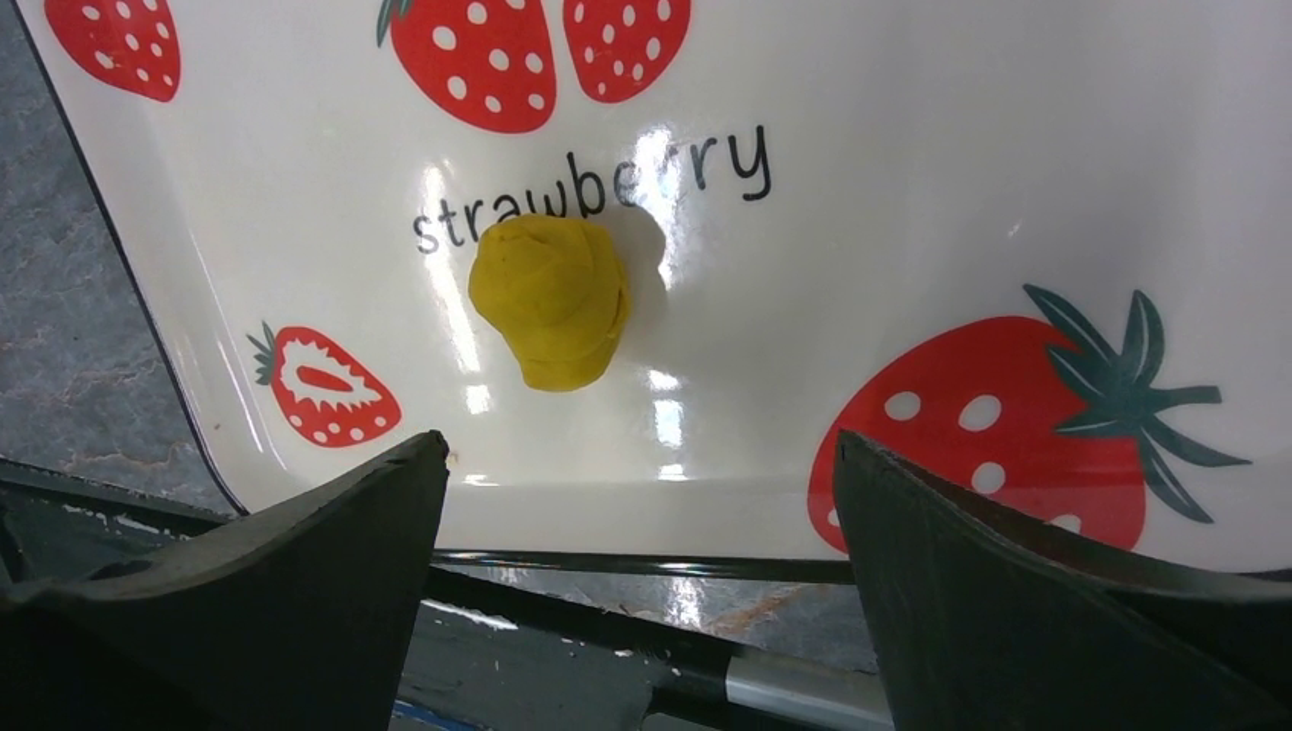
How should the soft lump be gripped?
Gently, to avoid squashing it
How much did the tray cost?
I can't tell the tray's price from a photo.
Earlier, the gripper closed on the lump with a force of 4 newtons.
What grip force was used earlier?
The grip force used earlier was 4 newtons.
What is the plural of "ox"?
Oxen
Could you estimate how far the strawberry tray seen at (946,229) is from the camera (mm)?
142
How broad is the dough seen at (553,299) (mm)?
35
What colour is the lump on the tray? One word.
Yellow
